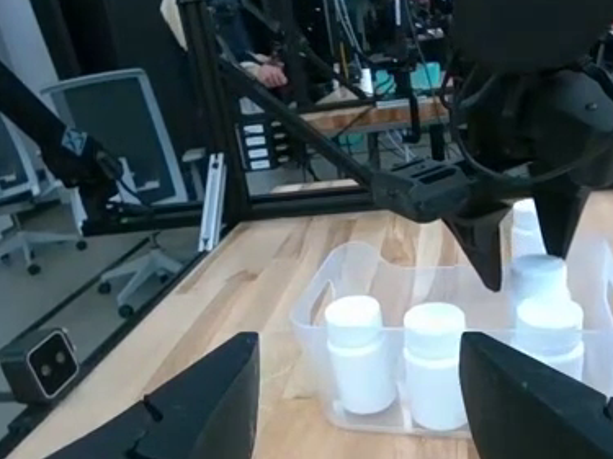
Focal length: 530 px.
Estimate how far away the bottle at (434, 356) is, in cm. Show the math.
Physical span ≈ 7.9 cm
Edge pixels: (434, 302), (436, 430)
Span in the image = sqrt((436 - 434)^2 + (430 - 302)^2) = 128 px
Distance from the camera = focal length * physical span / span in the image = 530 * 7.9 / 128 = 32.7 cm
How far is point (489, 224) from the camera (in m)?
0.324
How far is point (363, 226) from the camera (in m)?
0.706
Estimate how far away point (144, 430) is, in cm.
6.7
